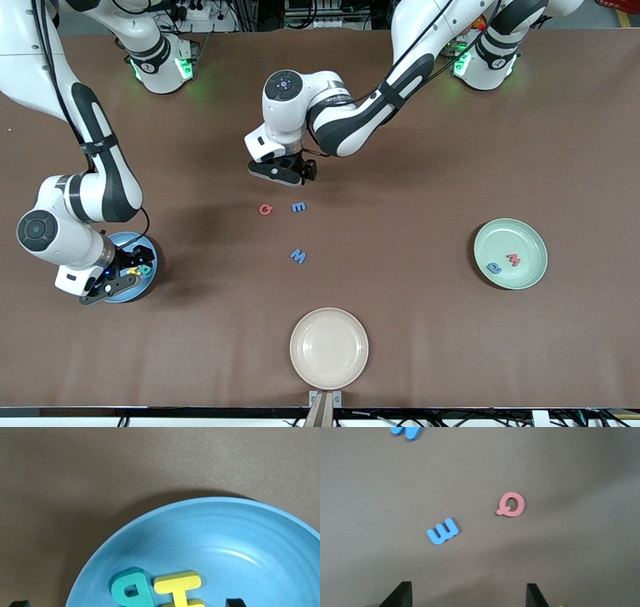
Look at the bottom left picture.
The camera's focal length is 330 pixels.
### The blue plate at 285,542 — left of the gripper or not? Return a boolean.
false

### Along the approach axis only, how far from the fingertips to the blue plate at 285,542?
Approximately 5.4 cm.

